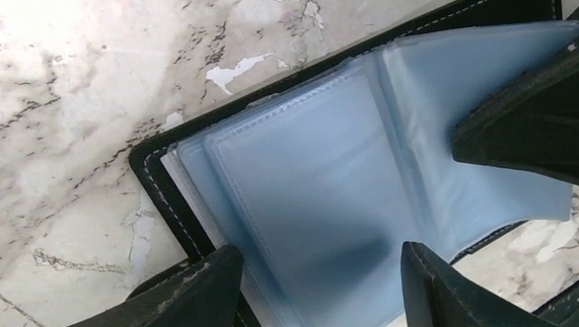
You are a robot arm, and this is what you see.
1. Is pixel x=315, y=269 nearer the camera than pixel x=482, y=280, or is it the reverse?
Pixel x=315, y=269.
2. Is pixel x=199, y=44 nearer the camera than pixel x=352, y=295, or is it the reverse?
Pixel x=199, y=44.
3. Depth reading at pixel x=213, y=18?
Approximately 0.134 meters.
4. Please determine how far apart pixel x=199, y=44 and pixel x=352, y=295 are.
Approximately 0.098 meters.
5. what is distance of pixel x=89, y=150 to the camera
Approximately 0.136 meters.
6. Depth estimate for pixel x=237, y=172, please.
Approximately 0.136 meters.
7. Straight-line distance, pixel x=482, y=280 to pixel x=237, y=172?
Approximately 0.133 meters.
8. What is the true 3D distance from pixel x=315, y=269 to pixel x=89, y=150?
Approximately 0.079 meters.
